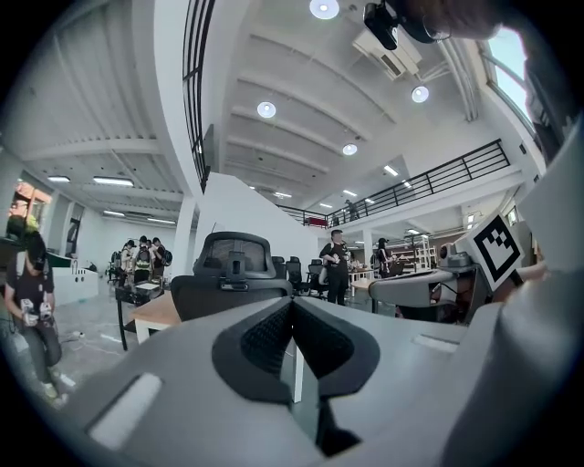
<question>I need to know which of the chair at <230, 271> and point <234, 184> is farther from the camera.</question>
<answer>Point <234, 184> is the more distant one.</answer>
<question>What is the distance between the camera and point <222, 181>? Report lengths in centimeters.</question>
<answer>That's 386.2 centimeters.</answer>
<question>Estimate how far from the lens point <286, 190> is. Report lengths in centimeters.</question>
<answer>It's 965.9 centimeters away.</answer>
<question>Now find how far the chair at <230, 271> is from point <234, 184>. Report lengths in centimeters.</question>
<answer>approx 420.0 centimeters</answer>
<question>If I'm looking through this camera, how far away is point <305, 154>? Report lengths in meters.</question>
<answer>Point <305, 154> sits about 6.410 meters away.</answer>
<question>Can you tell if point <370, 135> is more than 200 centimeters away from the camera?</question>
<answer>Yep</answer>
